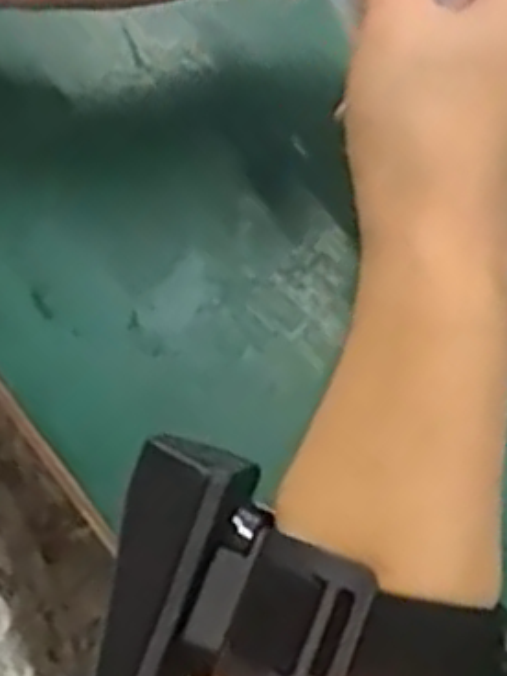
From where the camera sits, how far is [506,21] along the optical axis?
0.288 metres

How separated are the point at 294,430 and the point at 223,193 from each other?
89 millimetres

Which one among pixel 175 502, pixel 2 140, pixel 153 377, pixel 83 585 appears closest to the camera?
pixel 175 502

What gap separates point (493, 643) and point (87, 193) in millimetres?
211

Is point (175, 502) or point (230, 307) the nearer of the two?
point (175, 502)

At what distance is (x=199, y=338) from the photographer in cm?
36.9

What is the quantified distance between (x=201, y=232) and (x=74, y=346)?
0.056 m

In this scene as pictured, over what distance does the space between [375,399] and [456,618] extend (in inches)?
2.08

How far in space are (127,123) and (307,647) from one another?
216 millimetres

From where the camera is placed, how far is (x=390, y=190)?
279mm

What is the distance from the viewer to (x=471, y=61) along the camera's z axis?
0.906 ft

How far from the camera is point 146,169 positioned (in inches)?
15.64

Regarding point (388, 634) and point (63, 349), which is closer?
point (388, 634)

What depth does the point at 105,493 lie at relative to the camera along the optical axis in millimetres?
348

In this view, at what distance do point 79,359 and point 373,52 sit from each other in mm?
140

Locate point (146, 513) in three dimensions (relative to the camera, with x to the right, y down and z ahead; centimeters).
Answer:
(-2.7, 4.4, 29.5)

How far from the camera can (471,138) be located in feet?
0.888

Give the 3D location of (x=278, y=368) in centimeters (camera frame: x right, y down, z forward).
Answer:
(0.8, 0.9, 36.1)

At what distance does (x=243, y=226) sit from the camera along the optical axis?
0.386m

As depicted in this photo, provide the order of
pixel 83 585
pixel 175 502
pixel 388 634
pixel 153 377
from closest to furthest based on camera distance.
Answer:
pixel 388 634 < pixel 175 502 < pixel 153 377 < pixel 83 585

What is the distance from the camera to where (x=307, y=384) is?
1.176 ft

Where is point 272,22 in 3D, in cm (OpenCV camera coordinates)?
(0.7, -11.6, 42.2)
